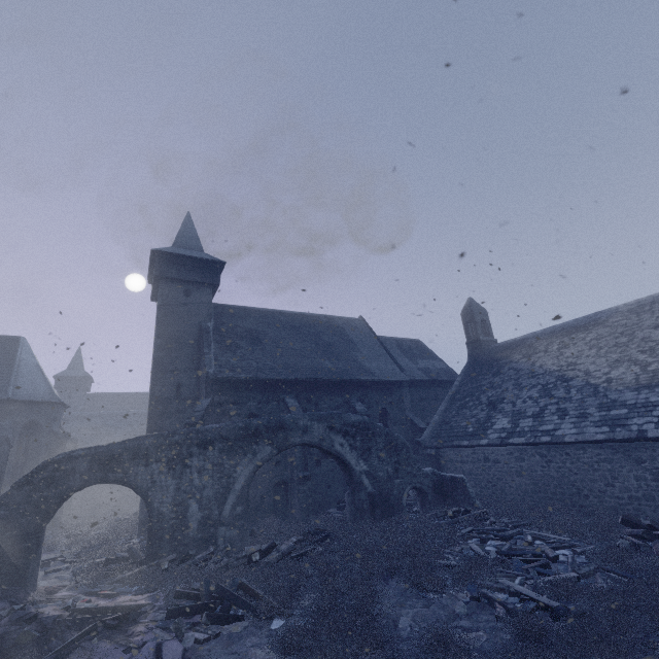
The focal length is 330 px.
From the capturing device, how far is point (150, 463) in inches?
447

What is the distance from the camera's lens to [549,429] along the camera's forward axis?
14.3 meters

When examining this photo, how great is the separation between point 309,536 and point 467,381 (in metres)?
14.9

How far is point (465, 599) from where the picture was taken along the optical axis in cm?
730

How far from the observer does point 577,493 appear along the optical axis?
42.5 ft

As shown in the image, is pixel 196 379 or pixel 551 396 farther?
pixel 196 379

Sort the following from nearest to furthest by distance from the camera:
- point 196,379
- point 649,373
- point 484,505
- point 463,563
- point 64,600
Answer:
point 463,563 → point 64,600 → point 649,373 → point 484,505 → point 196,379

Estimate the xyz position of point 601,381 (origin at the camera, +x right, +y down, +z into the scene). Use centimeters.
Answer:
(1183, 226, 1431)

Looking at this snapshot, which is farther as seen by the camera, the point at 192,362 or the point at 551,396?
the point at 192,362

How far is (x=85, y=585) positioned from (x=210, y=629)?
6015mm

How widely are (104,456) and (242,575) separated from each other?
5918 millimetres

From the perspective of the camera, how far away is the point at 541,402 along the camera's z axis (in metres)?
15.9

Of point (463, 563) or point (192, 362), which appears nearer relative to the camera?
point (463, 563)

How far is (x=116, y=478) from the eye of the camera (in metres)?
10.8

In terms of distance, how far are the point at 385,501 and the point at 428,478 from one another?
2.61m

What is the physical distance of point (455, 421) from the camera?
64.3ft

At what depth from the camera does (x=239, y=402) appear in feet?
56.5

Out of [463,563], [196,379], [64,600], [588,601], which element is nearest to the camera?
[588,601]

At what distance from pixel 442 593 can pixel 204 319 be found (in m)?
17.7

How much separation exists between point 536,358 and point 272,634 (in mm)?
18304

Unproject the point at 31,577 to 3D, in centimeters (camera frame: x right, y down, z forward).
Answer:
(-855, 710, 945)

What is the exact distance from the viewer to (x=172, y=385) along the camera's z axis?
1819cm

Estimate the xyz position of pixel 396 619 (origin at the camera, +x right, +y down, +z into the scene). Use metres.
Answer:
(1.39, 5.99, 6.81)
